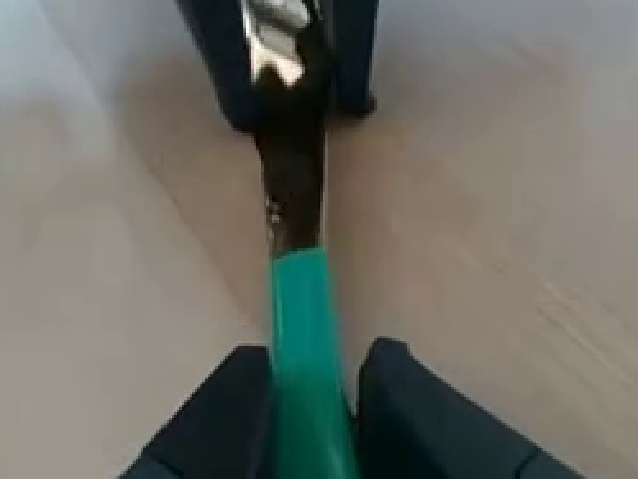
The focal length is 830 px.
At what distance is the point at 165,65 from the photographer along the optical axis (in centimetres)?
19.8

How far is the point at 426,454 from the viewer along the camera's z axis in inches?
3.00

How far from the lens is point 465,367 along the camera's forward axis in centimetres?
13.4

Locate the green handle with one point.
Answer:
[298, 306]

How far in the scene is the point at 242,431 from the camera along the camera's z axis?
0.08 meters

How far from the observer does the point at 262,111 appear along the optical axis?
171 millimetres

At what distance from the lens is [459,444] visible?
0.250 ft

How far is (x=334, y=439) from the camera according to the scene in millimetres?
97
